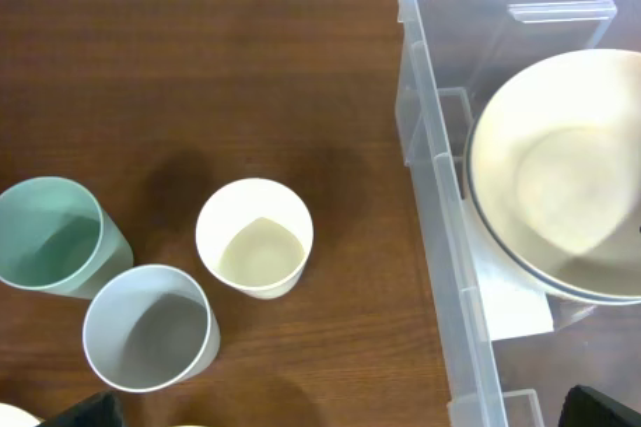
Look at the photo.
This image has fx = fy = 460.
- To centre the container located at (473, 39) in a zoomed-in view, which direction should the view window pan, right or left?
= right
- If the image is covered over from the top downward, is the pale green cup located at (56, 251) hidden before the small cream round cup located at (149, 326)?
= yes
